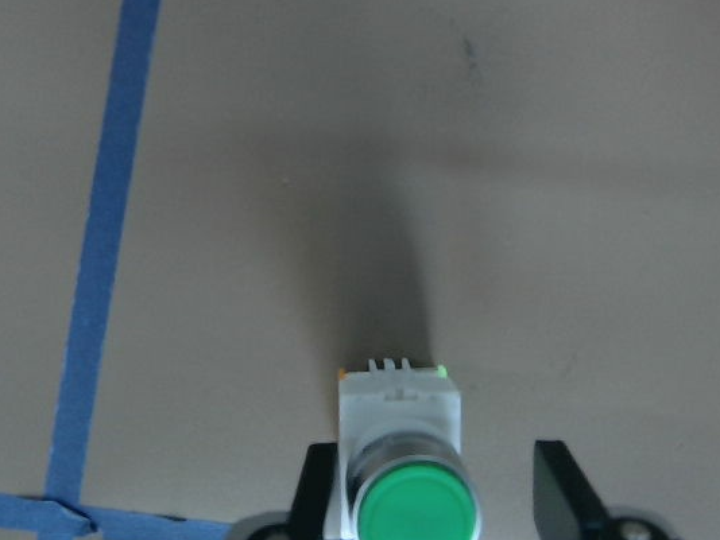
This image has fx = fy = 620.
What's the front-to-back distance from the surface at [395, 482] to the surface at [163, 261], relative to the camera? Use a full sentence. In this image, the surface at [163, 261] is behind the surface at [395, 482] by roughly 4.8 centimetres.
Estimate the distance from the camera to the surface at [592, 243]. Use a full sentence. Along the camera's viewing axis, the surface at [592, 243] is 18.7 centimetres out.
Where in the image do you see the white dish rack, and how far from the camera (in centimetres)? I can't spot any white dish rack.
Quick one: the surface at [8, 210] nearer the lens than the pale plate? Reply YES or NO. The camera can't see the pale plate from here.
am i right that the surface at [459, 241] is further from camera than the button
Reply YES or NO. YES
